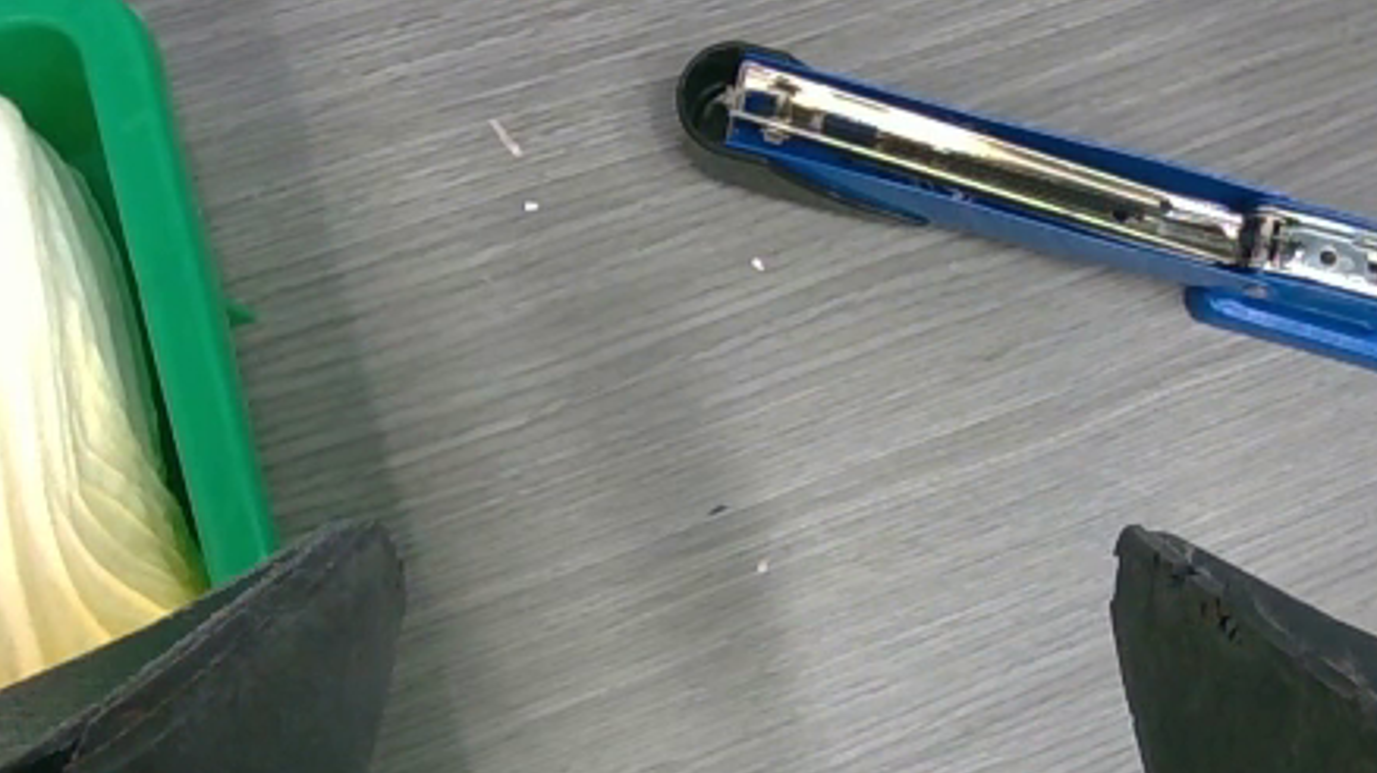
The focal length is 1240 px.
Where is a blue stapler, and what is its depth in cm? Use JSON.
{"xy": [1268, 265], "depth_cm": 29.1}
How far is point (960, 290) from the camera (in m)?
0.31
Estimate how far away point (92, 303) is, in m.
0.22
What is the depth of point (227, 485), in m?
0.22
